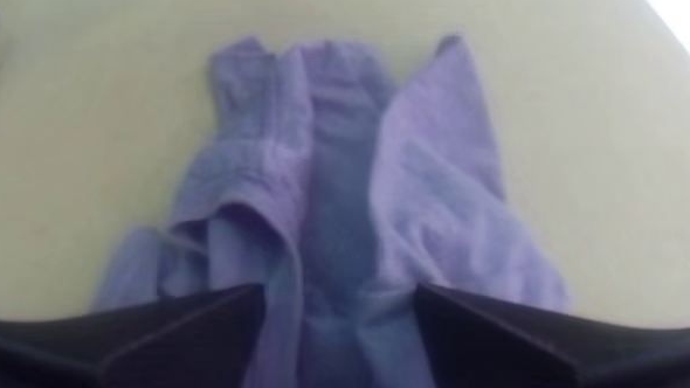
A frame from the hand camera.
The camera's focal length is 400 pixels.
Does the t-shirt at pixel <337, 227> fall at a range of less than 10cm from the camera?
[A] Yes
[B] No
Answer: [B] No
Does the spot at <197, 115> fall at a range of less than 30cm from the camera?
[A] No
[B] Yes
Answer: [B] Yes
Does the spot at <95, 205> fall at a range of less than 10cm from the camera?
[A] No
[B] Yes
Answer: [A] No
